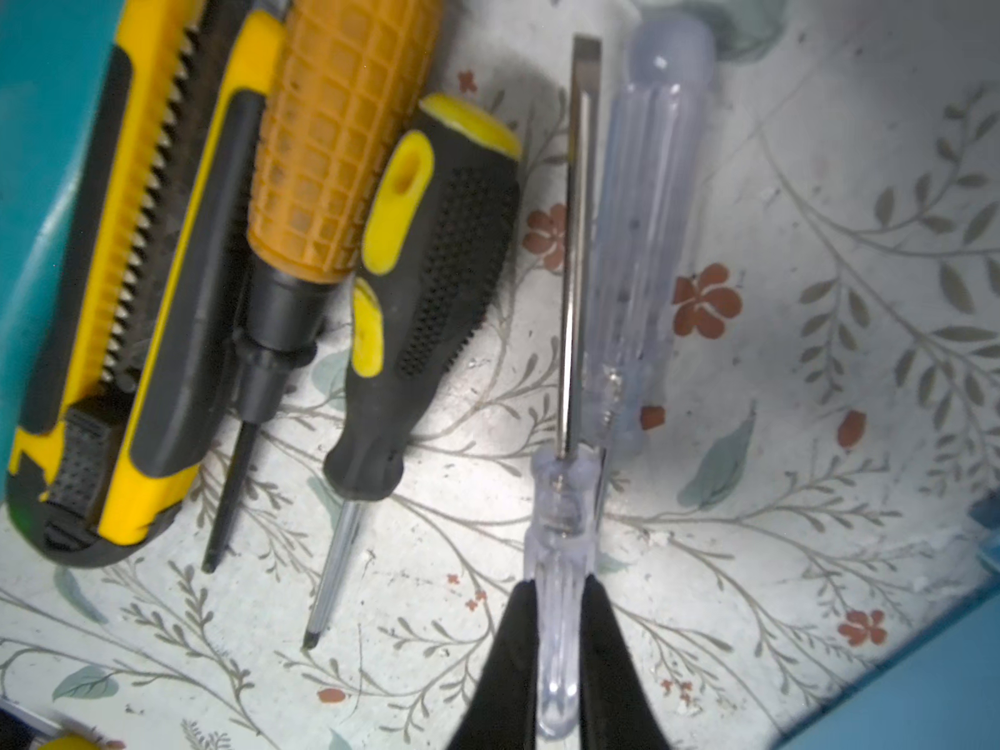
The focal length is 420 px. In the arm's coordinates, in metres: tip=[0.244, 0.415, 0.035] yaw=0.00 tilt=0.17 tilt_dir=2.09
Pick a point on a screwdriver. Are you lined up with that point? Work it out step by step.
Screwdriver: at (442, 214)
Spot straight below the gripper: (558, 587)
Gap right in the image ≈ -0.018 m
Gap up in the image ≈ 0.078 m
Image right, in the arm's axes = (cos(yaw), sin(yaw)) = (cos(0.00), sin(0.00)) = (1.000, 0.000)
Image up, in the arm's axes = (-sin(yaw), cos(yaw)) = (0.000, 1.000)
Move = gap right × image right + gap up × image up = -0.018 × (1.000, 0.000) + 0.078 × (0.000, 1.000) = (-0.018, 0.078) m
Goal = tip + move = (0.244, 0.415) + (-0.018, 0.078) = (0.226, 0.493) m
Length of the move = √((-0.018)² + 0.078²) = 0.080 m
Lined up (within 0.02 m)? 0.080 ≥ 0.02, so no
